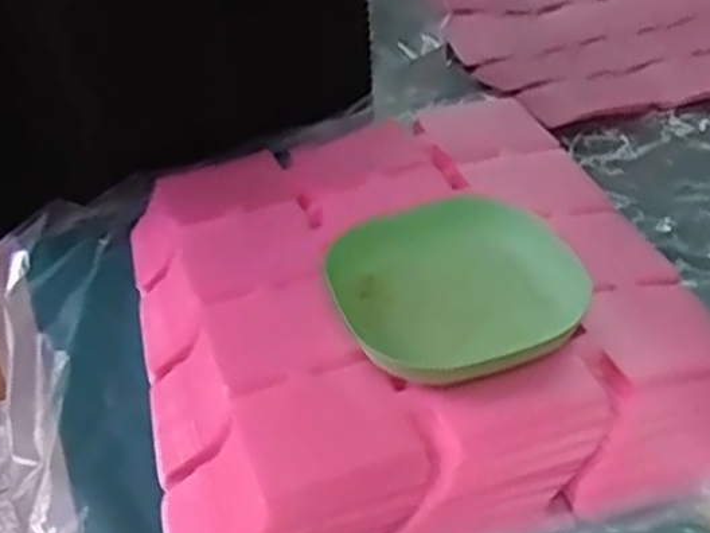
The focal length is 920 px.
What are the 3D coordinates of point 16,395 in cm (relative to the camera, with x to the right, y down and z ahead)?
(-22.0, 8.4, 59.3)

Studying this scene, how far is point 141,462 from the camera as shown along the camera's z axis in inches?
20.24

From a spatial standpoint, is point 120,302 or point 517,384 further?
point 120,302

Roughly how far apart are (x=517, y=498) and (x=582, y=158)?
364mm

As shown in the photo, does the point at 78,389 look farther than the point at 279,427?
Yes

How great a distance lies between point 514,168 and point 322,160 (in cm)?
14.7

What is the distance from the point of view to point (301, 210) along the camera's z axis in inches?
26.06

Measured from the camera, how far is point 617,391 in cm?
50.6

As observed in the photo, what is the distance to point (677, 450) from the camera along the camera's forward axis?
0.49m

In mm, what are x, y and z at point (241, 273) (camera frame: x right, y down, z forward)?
(-75, 5, 604)

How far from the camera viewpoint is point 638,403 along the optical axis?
19.75 inches

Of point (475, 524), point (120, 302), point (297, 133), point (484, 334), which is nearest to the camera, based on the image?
point (475, 524)

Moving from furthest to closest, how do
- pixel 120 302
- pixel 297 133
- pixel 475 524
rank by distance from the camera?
pixel 297 133
pixel 120 302
pixel 475 524

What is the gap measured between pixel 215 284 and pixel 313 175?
0.14 metres

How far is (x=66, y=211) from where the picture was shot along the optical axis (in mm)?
703

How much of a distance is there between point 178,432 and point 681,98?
0.55 meters

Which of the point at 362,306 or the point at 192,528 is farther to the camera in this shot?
the point at 362,306

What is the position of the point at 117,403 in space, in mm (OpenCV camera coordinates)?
(-143, 82, 547)

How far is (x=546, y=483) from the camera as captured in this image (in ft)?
1.57

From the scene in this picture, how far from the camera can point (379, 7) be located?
905 millimetres

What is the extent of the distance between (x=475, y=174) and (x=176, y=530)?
361 millimetres

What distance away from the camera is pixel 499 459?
19.01 inches

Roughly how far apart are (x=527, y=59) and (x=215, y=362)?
1.616 feet
